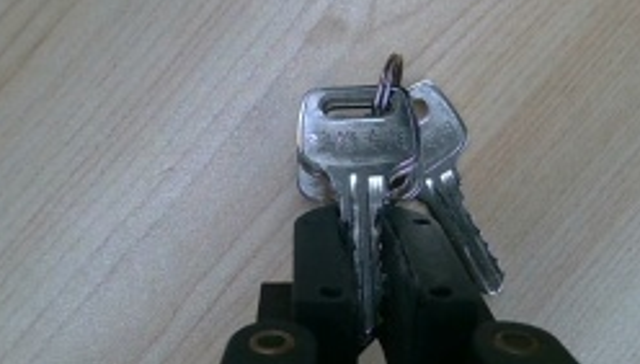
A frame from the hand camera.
- Find the real distance, not the image one, between the spot at column 78, row 29 and the spot at column 628, row 11. Use inches. Use a full sentence.
- The distance of the spot at column 78, row 29 from the spot at column 628, row 11 is about 5.2 inches.
- What's the distance from my viewpoint to the spot at column 78, row 29, in inches? Use a full sentence.
- The camera sees the spot at column 78, row 29 at a depth of 5.3 inches.
- distance camera the spot at column 569, row 9
Use inches. Use a full sentence.
- The spot at column 569, row 9 has a depth from the camera of 5.5 inches.
- What is the depth value of the spot at column 114, row 169, in inches? Use a full sentence.
- Measured from the camera, the spot at column 114, row 169 is 5.2 inches away.
- dist the spot at column 569, row 9 to the spot at column 437, row 32, in inches? Use a full sentence.
- From the spot at column 569, row 9 to the spot at column 437, row 32 it is 1.3 inches.
